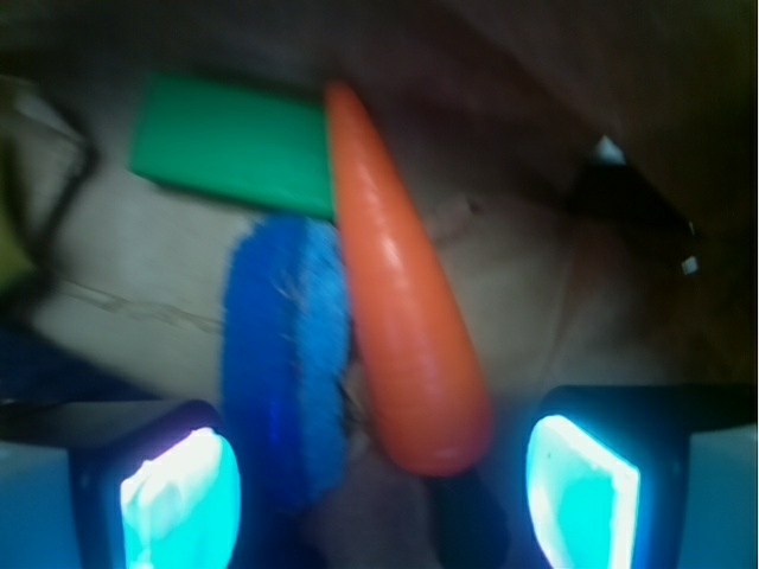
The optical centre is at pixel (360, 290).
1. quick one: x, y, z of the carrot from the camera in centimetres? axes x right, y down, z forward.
(1.6, 2.6, 9.0)
